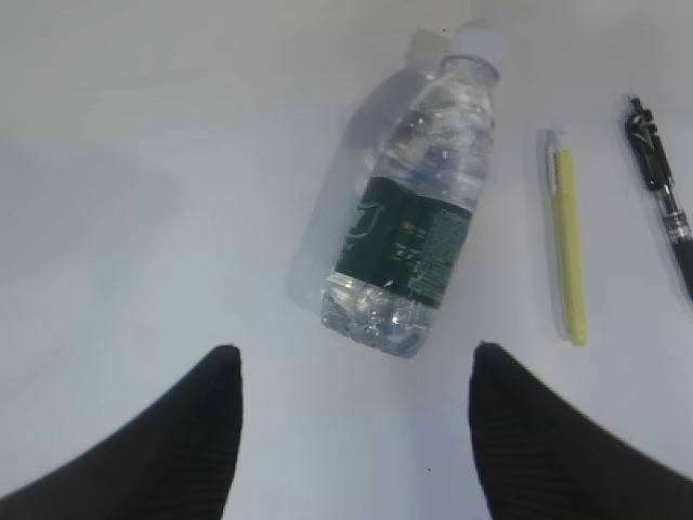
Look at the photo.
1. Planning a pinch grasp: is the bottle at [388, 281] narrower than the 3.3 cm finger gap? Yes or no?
No
